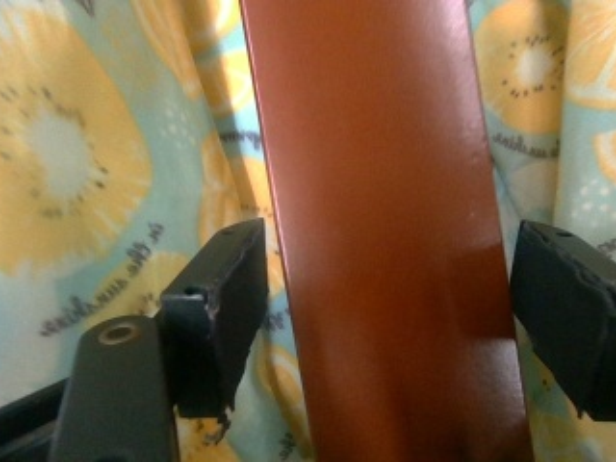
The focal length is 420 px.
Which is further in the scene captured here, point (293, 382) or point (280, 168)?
point (293, 382)

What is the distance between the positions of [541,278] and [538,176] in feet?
0.247

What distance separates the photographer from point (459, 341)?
0.081m

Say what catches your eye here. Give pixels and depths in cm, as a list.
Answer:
- long reddish-brown box (374,193): 8.1 cm

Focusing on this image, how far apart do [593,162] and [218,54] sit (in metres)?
0.115

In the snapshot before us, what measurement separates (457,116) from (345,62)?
0.080 ft

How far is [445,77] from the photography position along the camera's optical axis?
0.263 ft

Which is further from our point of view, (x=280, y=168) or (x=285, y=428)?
(x=285, y=428)

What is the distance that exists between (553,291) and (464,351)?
2.1 centimetres

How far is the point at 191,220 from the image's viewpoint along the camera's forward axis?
116mm

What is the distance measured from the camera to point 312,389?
84 mm

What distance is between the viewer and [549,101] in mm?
136

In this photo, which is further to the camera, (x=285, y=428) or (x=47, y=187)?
(x=285, y=428)

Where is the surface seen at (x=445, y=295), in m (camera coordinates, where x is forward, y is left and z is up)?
(0.081, -0.027, -0.013)

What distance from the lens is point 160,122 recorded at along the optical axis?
0.353 feet

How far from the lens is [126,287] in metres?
0.100

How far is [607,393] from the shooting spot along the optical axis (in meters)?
0.062

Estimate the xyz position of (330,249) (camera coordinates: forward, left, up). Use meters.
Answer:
(0.082, -0.005, -0.004)
